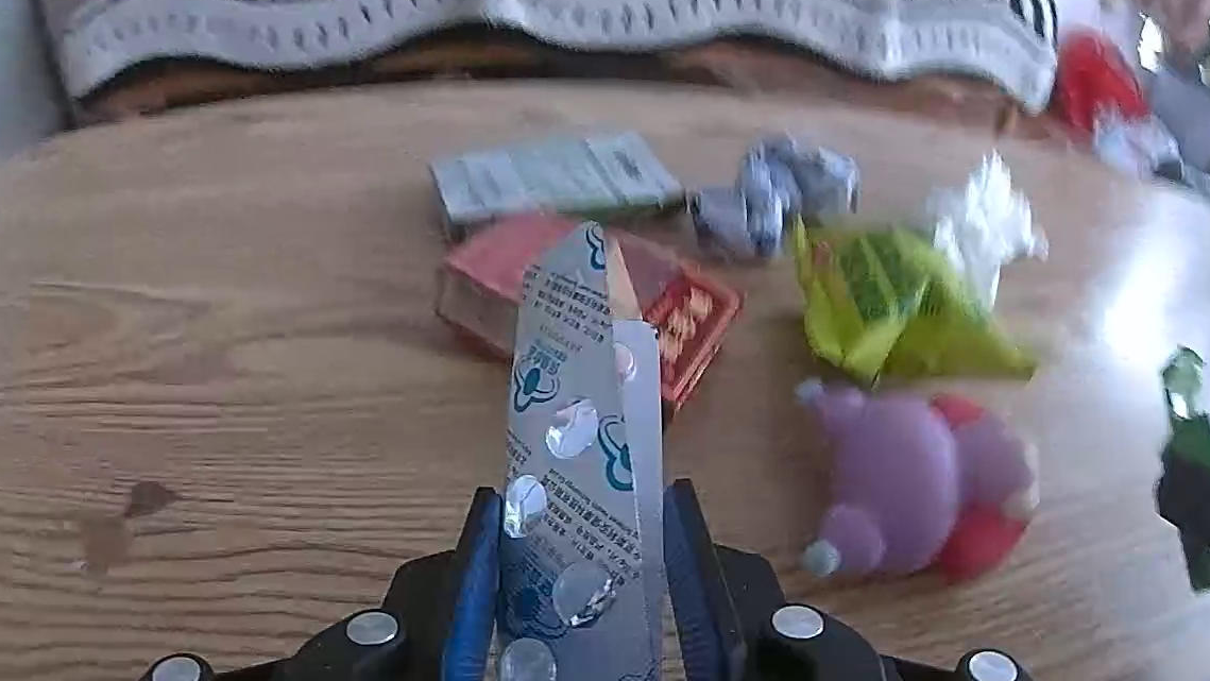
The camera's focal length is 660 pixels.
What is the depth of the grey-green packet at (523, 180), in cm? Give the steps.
Physical span ~ 10.4 cm
Edges: (436, 189), (666, 167)
Span in the image = sqrt((666 - 436)**2 + (189 - 167)**2) = 231 px
Depth = focal length * physical span / span in the image = 660 * 10.4 / 231 = 29.7 cm
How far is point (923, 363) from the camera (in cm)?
19.9
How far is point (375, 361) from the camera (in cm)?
22.0
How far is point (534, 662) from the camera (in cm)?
10.1
